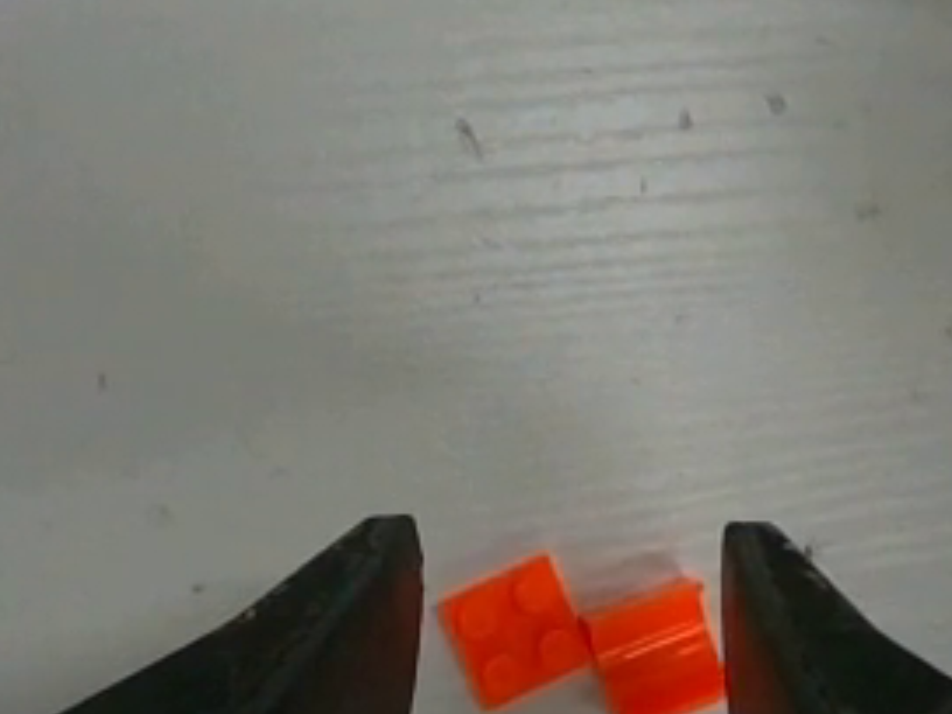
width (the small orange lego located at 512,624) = 1.5 cm
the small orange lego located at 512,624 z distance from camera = 18.0 cm
